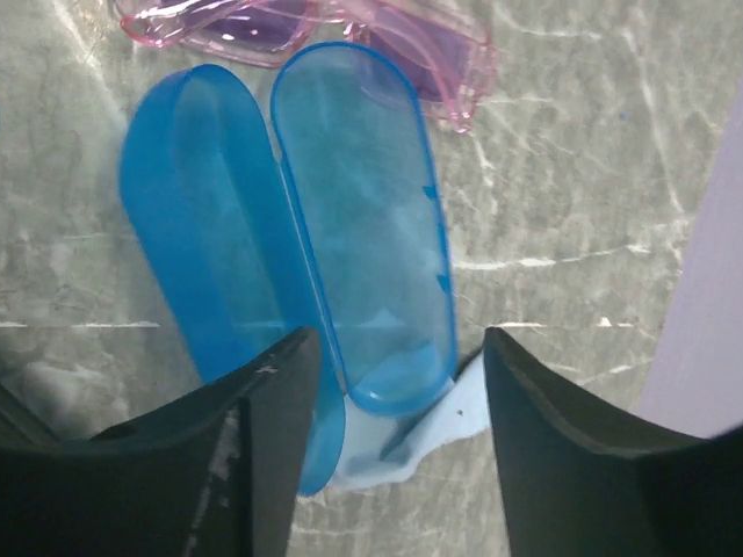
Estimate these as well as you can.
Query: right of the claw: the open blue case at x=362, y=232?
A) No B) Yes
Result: A
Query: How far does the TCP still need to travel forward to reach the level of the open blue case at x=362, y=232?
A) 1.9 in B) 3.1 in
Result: B
